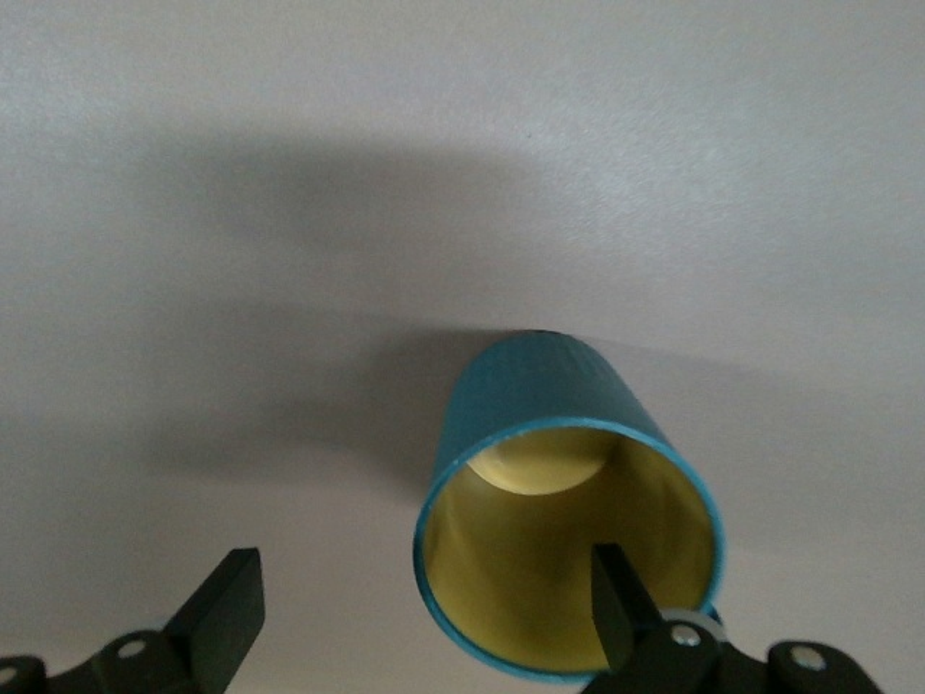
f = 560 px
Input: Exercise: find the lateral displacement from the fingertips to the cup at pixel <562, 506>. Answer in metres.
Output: Maybe 0.051 m to the right.
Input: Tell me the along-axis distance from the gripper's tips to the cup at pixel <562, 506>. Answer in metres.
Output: 0.065 m from the fingertips.
